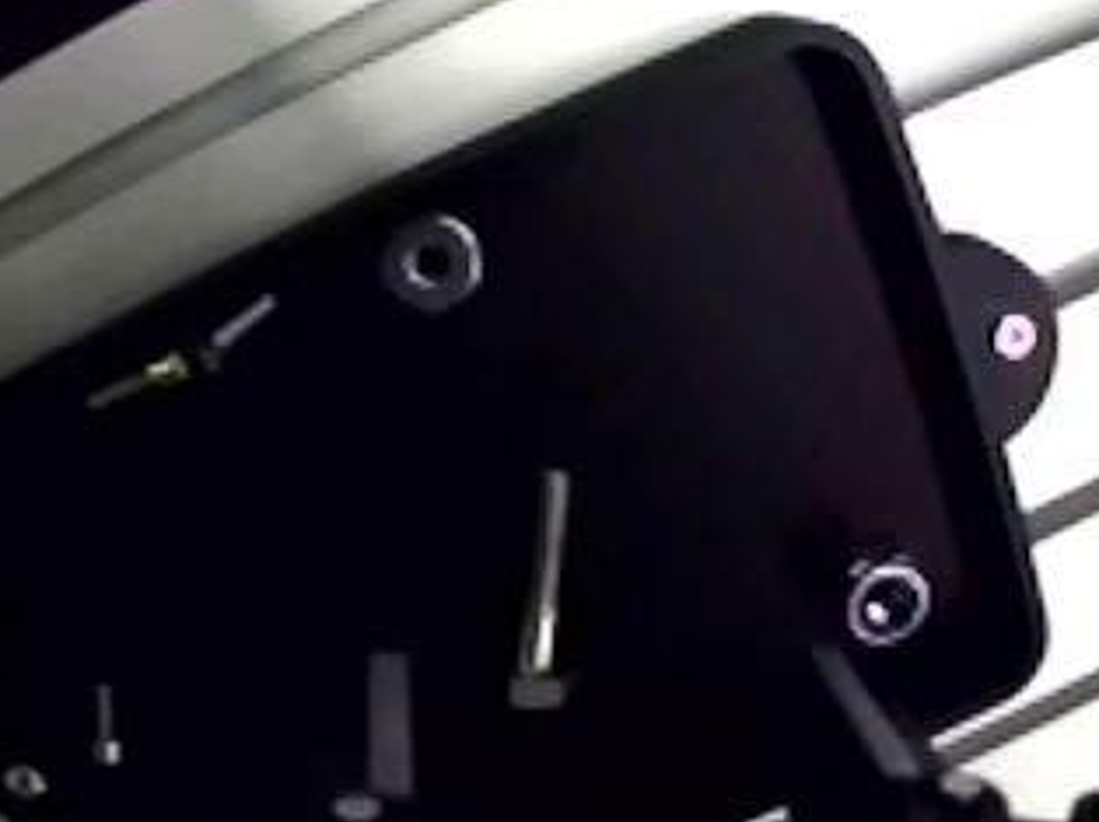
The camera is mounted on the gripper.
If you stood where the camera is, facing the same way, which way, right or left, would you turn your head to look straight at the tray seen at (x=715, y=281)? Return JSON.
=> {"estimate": "right"}
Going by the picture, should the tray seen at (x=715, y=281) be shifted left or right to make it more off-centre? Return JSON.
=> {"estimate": "right"}
